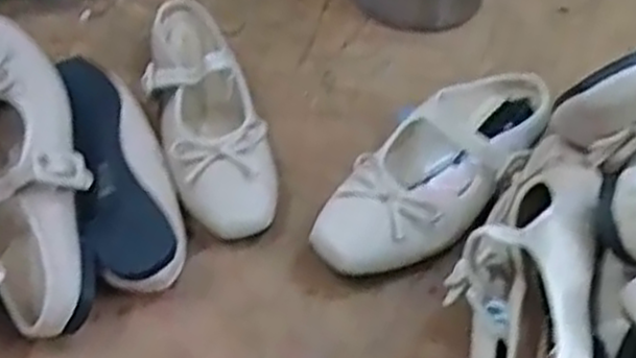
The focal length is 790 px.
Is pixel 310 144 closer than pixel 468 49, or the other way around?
pixel 310 144

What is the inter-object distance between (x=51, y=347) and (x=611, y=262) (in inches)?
14.26

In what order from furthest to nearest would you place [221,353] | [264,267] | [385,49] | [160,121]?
[385,49]
[160,121]
[264,267]
[221,353]

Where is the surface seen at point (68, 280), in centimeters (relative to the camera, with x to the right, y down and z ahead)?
(-16.2, 6.6, 51.7)

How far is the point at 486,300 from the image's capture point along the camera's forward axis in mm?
483

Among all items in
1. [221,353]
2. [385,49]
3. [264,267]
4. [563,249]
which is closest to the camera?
[563,249]

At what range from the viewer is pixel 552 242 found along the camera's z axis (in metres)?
0.441

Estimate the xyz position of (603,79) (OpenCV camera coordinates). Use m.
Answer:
(0.162, -0.056, 0.449)

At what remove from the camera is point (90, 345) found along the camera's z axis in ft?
1.757

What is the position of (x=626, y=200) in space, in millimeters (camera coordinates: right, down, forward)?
(169, 12, 434)

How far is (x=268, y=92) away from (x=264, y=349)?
9.43 inches

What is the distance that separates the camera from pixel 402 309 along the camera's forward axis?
553 mm

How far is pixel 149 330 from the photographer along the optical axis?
540mm

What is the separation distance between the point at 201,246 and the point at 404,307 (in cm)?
16.1

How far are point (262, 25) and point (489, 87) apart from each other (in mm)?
230

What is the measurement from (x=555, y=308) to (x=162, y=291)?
0.272 meters

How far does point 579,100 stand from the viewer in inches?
18.08

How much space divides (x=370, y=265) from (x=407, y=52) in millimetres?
257

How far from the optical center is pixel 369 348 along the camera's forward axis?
525 millimetres

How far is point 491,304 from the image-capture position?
48.2 centimetres

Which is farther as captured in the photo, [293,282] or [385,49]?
[385,49]

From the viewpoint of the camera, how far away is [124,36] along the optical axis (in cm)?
74.7
